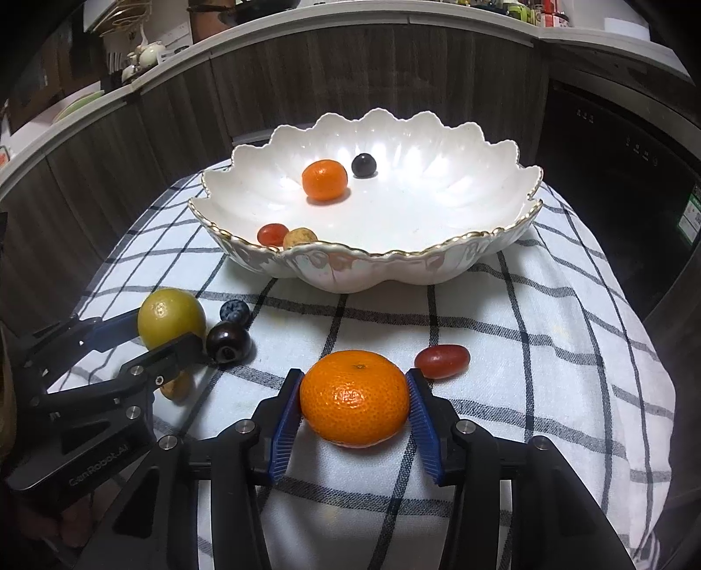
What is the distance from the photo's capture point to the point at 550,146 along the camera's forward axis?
0.509 metres

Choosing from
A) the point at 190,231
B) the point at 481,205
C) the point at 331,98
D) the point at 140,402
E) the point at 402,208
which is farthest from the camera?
the point at 331,98

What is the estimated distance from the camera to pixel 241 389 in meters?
0.140

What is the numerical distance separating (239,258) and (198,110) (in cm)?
89.5

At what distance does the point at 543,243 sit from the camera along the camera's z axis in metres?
0.187

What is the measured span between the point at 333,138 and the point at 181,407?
12.27 inches

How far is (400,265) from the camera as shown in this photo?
0.119 meters

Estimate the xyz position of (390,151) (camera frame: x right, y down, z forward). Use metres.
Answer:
(0.042, -0.177, 0.282)

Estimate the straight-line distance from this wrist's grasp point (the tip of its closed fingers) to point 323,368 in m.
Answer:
0.029

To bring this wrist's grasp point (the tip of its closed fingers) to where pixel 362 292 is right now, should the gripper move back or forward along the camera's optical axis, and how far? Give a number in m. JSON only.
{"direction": "forward", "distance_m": 0.050}

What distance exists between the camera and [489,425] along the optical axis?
0.114m

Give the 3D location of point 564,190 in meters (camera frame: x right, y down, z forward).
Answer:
(0.544, -0.290, 0.500)

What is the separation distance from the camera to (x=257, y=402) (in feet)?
0.442

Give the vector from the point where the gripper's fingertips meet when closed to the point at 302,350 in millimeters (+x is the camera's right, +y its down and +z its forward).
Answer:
(-32, -8, 26)

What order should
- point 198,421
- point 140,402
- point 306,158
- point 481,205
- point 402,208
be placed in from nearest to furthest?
point 140,402 < point 198,421 < point 481,205 < point 402,208 < point 306,158

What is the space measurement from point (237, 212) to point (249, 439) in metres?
0.198

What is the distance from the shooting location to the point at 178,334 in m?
0.129

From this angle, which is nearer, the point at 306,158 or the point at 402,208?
the point at 402,208

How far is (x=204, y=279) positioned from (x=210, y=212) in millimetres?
62

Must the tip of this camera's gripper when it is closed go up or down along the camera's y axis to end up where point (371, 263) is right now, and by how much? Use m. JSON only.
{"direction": "up", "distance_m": 0.053}

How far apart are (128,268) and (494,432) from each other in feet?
1.190

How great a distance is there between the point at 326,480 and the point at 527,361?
12.7 centimetres

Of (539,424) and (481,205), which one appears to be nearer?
(539,424)

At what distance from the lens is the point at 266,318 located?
0.565ft

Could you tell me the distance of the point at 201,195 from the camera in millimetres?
308

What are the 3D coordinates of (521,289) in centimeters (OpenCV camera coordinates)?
(11.7, -0.9, 16.5)

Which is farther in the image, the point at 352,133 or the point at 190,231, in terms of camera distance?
the point at 352,133
